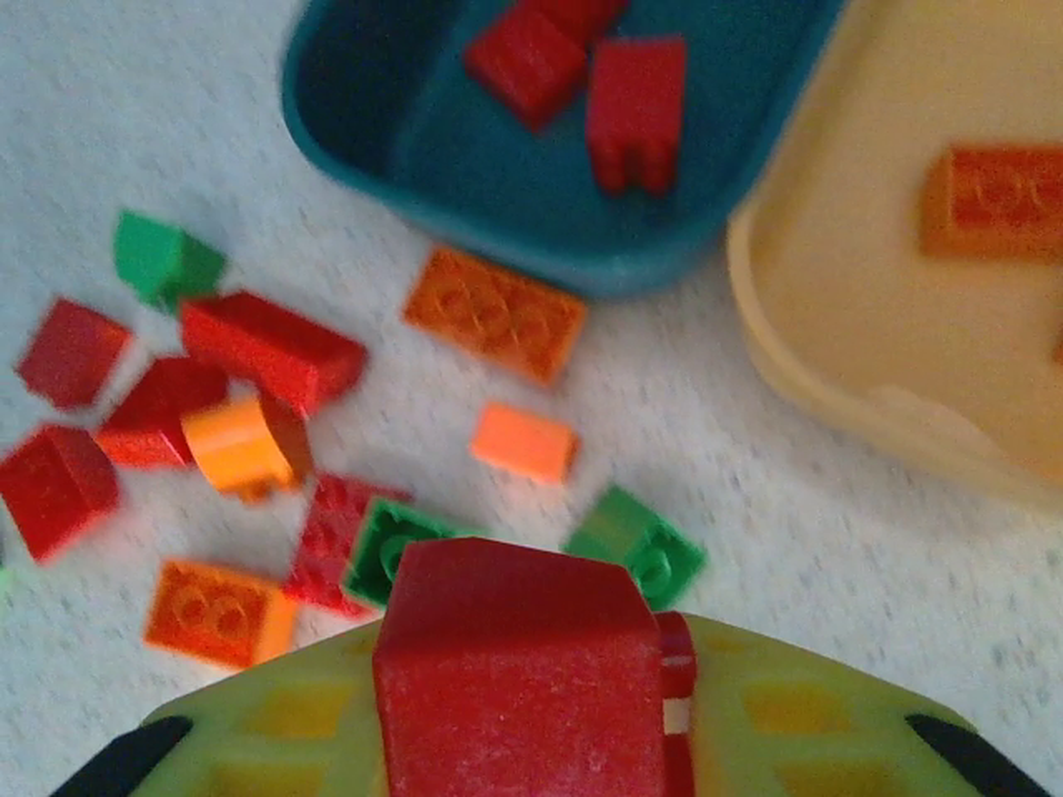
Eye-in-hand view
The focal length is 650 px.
Query: What's the minimum gripper opening that fits around the red lego at x=636, y=73?
Result: 3.2 cm.
Query: From where this photo was taken, how far away is the green brick at x=622, y=532?
Result: 21.2 cm.
